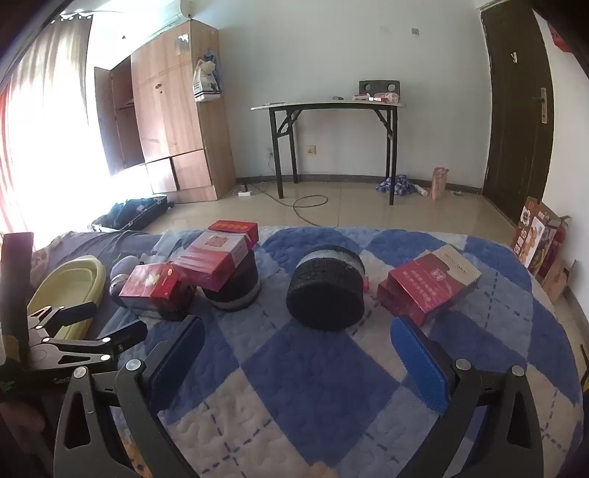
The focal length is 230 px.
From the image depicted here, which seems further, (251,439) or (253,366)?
(253,366)

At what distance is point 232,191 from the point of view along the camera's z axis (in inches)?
79.94

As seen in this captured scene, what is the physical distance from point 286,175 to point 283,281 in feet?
6.32

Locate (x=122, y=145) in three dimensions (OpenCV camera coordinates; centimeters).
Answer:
(-168.1, -103.3, 159.7)

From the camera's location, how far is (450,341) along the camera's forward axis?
19.1cm

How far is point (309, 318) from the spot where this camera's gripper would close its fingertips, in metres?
0.10

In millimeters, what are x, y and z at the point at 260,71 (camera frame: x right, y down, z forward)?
(-301, -1538, 1524)

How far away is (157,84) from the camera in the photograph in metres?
1.33

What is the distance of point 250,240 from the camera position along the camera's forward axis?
276 millimetres

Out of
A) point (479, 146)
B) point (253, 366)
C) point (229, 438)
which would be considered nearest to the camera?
point (229, 438)

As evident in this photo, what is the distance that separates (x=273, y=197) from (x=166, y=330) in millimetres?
1645

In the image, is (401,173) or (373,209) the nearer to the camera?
(373,209)

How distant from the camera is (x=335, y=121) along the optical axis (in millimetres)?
1697

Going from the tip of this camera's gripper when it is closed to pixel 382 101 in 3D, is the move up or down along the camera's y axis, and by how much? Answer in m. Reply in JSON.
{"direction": "up", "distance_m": 0.974}

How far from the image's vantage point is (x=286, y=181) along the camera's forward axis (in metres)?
2.07

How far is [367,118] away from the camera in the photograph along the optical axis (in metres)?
1.62

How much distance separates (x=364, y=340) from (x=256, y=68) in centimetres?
214.1

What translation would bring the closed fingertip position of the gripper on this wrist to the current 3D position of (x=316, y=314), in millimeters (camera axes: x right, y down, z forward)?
(20, 25, 88)

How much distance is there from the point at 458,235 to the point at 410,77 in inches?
71.95

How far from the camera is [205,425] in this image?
0.16 m

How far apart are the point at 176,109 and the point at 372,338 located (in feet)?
6.79

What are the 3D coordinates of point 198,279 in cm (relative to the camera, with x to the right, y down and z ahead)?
(-10.1, 3.0, 22.7)

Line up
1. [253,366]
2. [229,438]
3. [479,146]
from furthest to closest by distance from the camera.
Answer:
1. [479,146]
2. [253,366]
3. [229,438]

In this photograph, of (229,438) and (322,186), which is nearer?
(229,438)

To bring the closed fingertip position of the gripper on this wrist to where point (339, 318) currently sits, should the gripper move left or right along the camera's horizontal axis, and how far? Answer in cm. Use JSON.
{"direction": "right", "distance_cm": 4.2}

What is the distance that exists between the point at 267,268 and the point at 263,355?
14.4 cm

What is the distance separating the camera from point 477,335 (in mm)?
186
